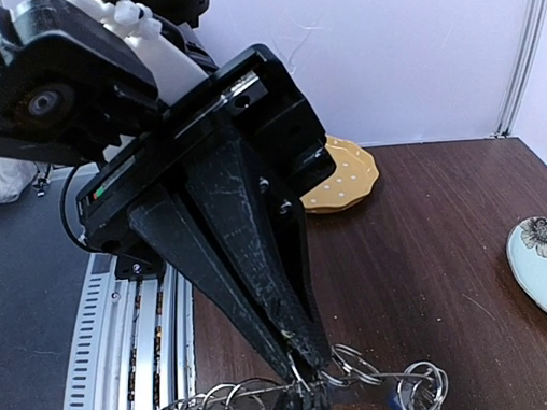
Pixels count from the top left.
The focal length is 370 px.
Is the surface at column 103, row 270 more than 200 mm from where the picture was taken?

yes

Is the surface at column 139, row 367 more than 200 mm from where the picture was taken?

yes

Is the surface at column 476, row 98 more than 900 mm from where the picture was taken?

no

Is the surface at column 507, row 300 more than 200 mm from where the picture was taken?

yes

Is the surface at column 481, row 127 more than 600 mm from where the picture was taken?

yes

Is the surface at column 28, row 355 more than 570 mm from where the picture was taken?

no

